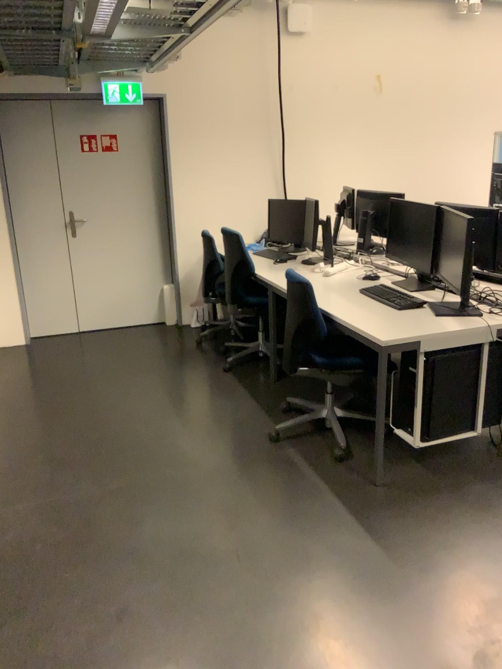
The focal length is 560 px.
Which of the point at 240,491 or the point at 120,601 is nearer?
the point at 120,601

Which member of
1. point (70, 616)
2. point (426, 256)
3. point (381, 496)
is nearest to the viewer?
point (70, 616)

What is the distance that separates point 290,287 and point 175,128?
2562 millimetres

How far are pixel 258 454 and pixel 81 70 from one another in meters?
2.83

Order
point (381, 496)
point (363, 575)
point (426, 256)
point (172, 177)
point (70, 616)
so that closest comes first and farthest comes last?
point (70, 616), point (363, 575), point (381, 496), point (426, 256), point (172, 177)

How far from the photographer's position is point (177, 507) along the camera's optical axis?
2529mm

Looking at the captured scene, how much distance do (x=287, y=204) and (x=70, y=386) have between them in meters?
2.24

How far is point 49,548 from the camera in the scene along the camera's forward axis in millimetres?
2270

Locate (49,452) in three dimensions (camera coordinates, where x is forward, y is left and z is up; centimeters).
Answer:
(304, 109, -68)

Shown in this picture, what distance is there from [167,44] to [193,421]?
225cm

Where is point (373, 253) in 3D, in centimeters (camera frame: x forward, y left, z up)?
(436, -96, 57)

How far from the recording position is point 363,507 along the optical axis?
249cm

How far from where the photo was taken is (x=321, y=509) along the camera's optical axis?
2.48 m

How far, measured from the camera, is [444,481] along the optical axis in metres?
2.66

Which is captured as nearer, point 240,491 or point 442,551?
point 442,551

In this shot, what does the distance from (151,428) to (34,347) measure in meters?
1.96

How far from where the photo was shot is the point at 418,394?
8.50ft

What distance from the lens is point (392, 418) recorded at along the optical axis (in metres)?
2.65

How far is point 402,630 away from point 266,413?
1.74m

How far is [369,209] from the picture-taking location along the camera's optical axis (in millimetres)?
4520

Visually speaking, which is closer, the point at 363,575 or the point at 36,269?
the point at 363,575

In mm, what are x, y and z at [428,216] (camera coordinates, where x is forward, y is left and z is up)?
(3031, -968, 597)

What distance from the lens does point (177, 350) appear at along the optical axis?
15.1 ft
